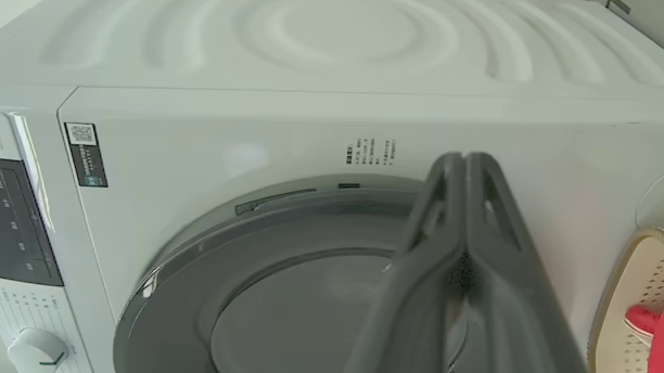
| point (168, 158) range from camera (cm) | 49.6 |
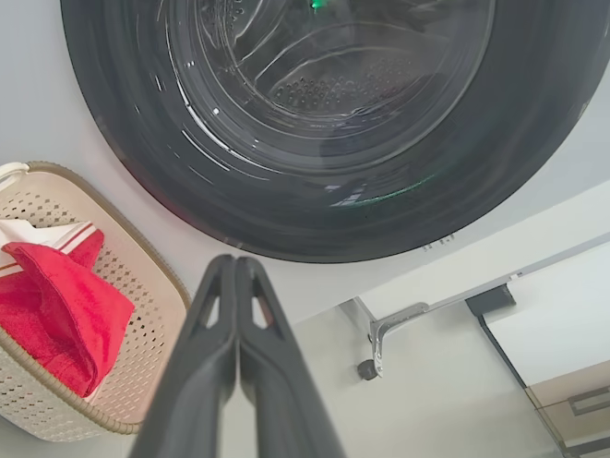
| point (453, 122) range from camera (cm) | 43.2 |
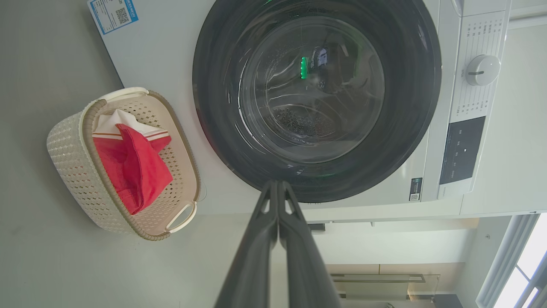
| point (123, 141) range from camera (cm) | 37.1 |
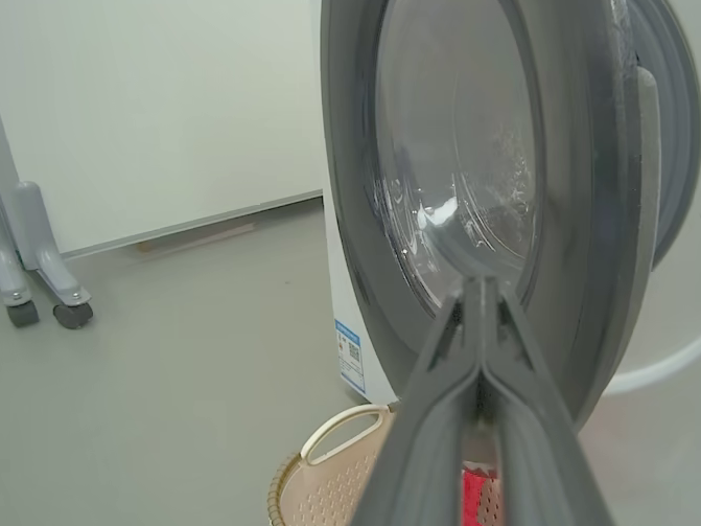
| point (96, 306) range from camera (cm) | 129.3 |
